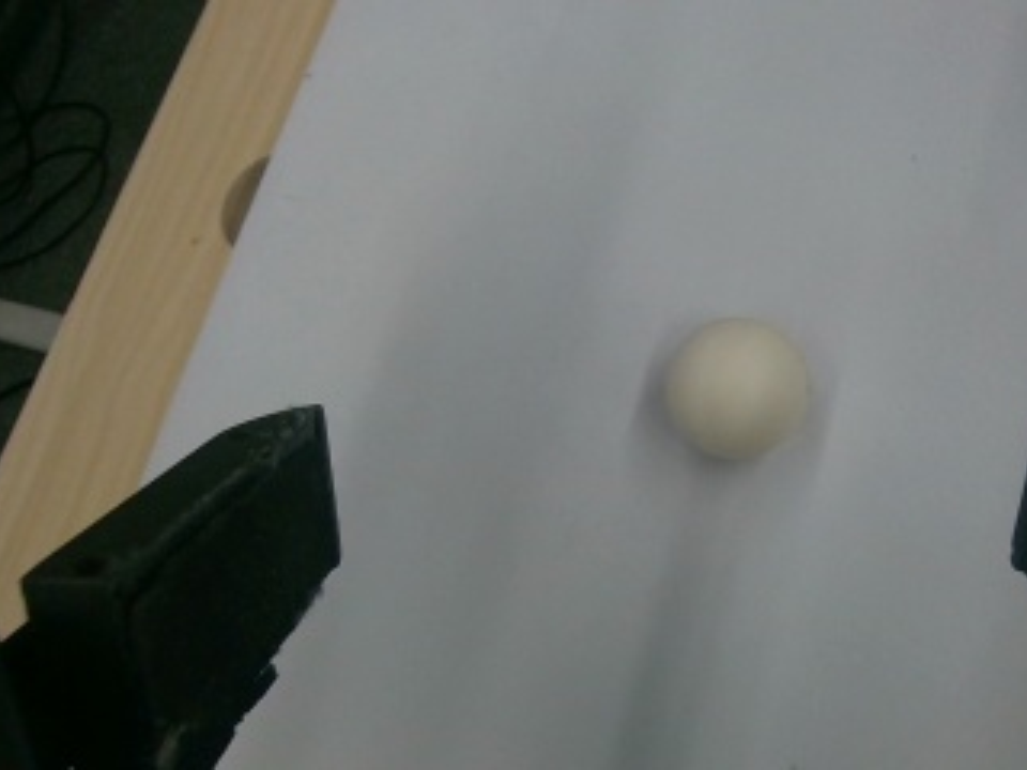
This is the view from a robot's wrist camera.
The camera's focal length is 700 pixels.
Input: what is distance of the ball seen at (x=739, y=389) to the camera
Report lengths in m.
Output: ~0.183 m
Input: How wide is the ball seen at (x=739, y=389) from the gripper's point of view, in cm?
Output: ~3.9 cm
